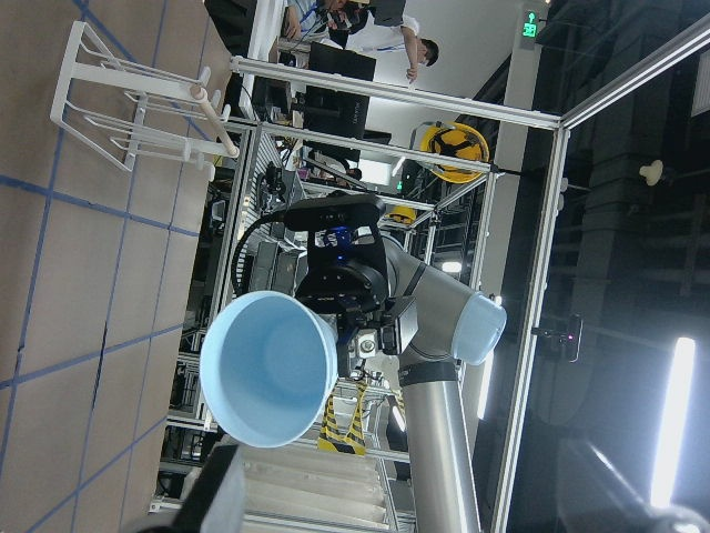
Next: point (x=475, y=110) or point (x=11, y=255), which is closer to the camera? Use a full sentence.
When point (x=475, y=110) and point (x=11, y=255) are compared by distance to the camera, the closer is point (x=11, y=255).
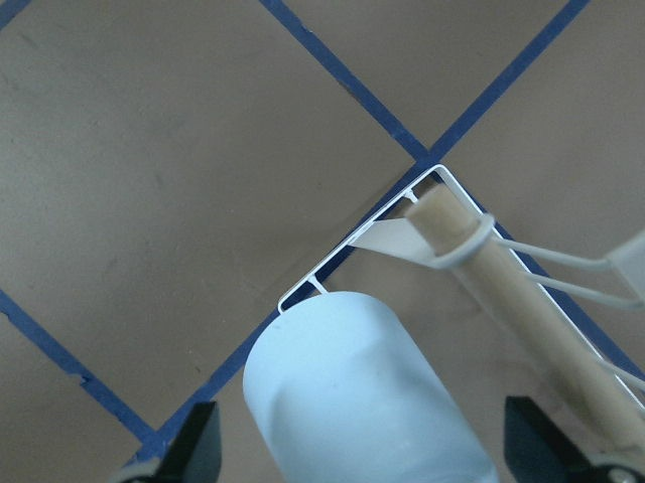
Next: point (x=386, y=418) or point (x=321, y=159), which is closer to the camera? Use a full sentence.
When point (x=386, y=418) and point (x=321, y=159) are compared by distance to the camera, the closer is point (x=386, y=418).
